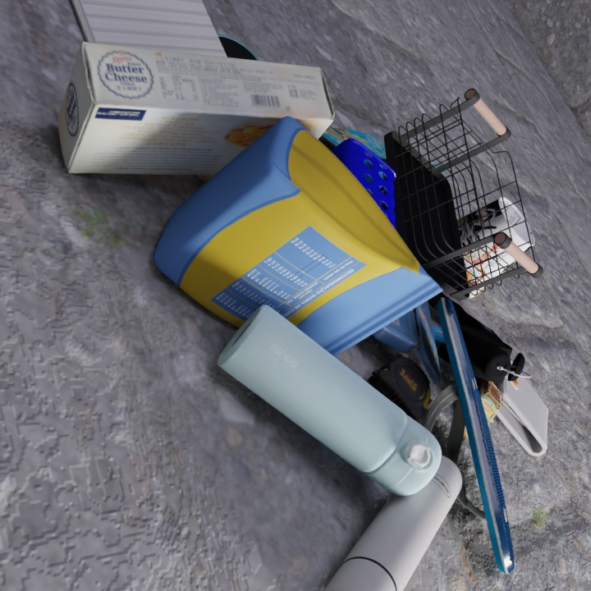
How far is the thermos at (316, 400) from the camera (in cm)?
65.0
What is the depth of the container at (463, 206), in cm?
99.4
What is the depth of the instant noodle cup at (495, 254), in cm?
112.0
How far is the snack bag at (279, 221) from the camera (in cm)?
67.2
